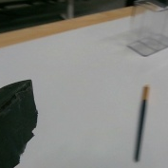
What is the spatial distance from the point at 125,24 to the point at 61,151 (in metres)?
0.419

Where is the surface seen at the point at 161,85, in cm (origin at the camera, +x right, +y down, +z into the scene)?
(14.4, 0.2, 36.6)

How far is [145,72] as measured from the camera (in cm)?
39.4

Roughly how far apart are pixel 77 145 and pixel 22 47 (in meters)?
0.263

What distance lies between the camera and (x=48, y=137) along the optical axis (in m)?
0.275

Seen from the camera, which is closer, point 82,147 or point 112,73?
point 82,147

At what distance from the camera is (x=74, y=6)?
2.309 meters

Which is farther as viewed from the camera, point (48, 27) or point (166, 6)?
point (48, 27)

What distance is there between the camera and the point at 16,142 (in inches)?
3.10

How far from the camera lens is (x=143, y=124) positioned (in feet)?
0.961

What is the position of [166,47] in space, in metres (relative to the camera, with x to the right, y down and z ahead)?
(0.198, -0.086, 0.472)

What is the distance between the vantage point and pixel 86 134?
27.9 cm

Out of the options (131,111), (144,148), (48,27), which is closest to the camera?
(144,148)

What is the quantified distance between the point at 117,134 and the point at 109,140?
0.016m

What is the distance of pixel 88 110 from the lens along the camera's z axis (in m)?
0.313

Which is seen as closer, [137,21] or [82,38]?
[137,21]

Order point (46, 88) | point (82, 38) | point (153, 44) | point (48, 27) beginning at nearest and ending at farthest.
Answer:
1. point (46, 88)
2. point (153, 44)
3. point (82, 38)
4. point (48, 27)

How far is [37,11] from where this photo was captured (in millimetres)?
2149

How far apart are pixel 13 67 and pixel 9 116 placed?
330mm

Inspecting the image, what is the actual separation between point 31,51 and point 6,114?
0.373 meters

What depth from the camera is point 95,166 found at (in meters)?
0.245

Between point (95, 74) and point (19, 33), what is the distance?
243 millimetres

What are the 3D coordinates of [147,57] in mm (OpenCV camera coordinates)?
(139, -58, 437)
